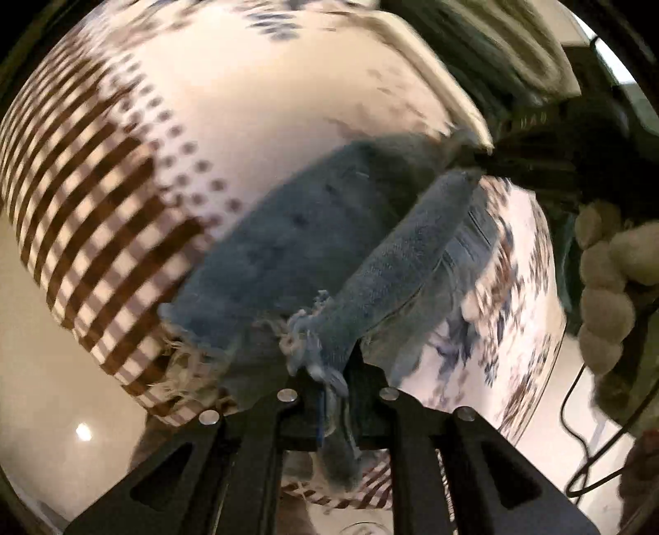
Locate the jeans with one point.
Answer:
[296,230]

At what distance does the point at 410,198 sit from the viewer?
0.175 metres

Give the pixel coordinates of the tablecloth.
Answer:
[247, 103]

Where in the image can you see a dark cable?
[562,411]
